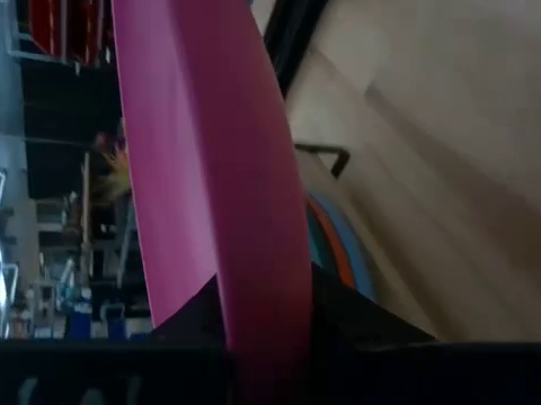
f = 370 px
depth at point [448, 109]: 23.8 cm.
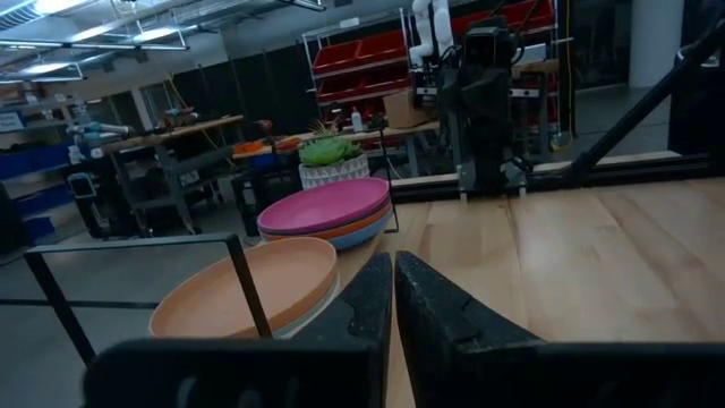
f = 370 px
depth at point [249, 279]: 24.0 cm.
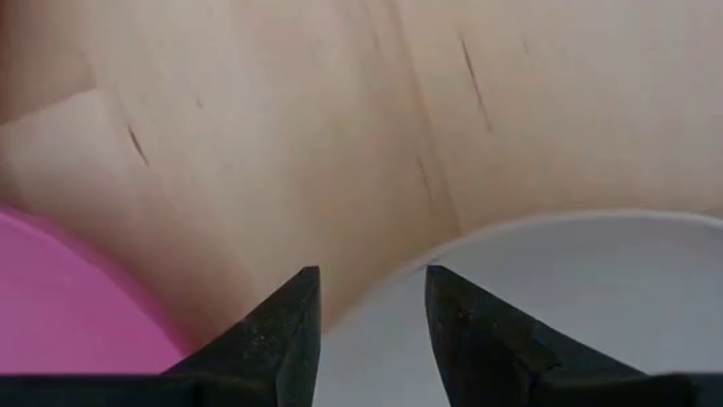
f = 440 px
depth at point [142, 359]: 14.1 cm.
